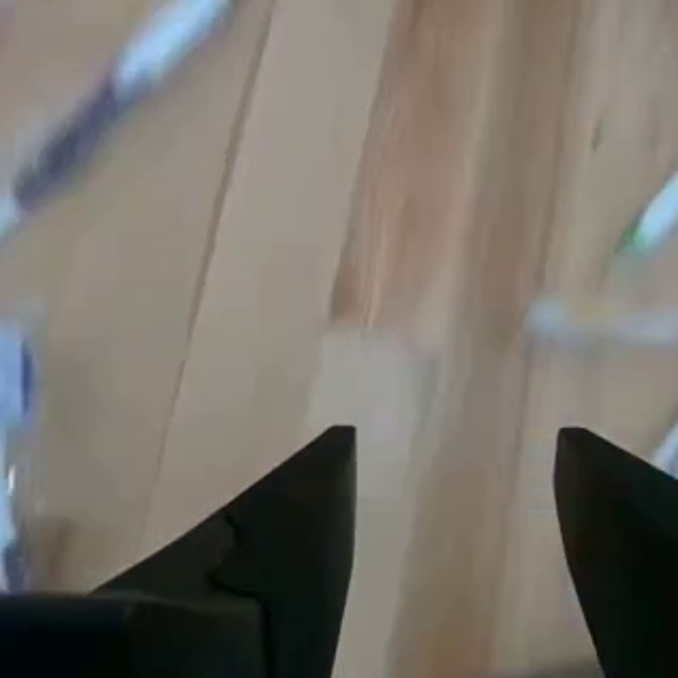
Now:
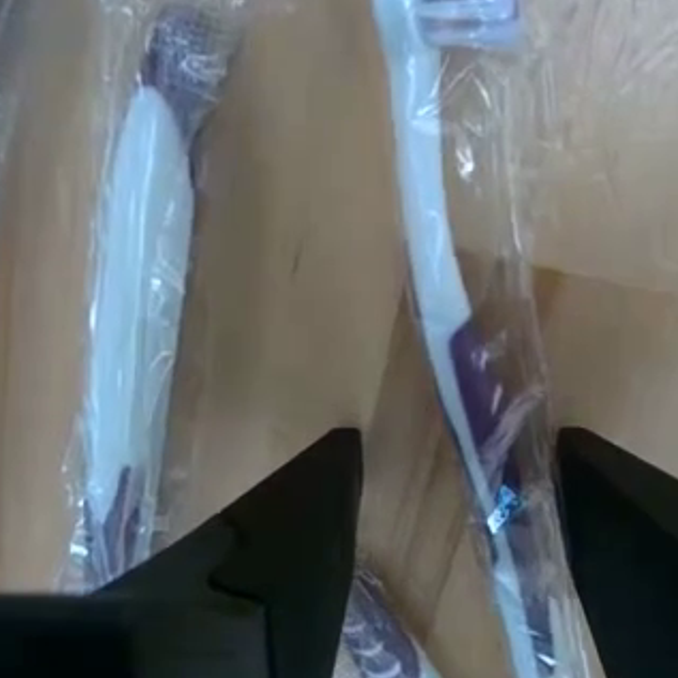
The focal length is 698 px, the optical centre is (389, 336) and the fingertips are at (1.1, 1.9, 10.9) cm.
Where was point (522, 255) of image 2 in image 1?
[36, 516]
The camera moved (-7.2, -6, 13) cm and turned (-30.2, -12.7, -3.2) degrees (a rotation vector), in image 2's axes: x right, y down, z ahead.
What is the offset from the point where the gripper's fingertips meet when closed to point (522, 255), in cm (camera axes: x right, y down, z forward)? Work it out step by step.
In image 1: (36, 516)
Lens distortion: small
With the camera's turn undone = (36, 516) rotated by (30.2, 12.7, 3.2) degrees = (214, 124)
Shift in x = 214 - 522 = -308 px
Pixels from centre = 214 - 389 = -175 px
Depth = (focal length · move right - pixels from centre · move ahead) / shift = (698 · (-7.2) - (-175) · 13) / (-308) = (-5025.6 - (-2275)) / (-308) = -2750.6 / (-308) = 8.9 cm
Right of the camera = (x - centre x) · depth / focal length = (522 - 389) · 8.9 / 698 = 1.7 cm
Down from the camera = (y - centre y) · depth / focal length = (255 - 336) · 8.9 / 698 = -1.0 cm
From the fingertips = (right, down, depth) - fingertips = (1.7, -1.0, 8.9) - (1.1, 1.9, 10.9) = (0.6, -2.9, -2.0) cm
Is that point where the fingertips would close? no
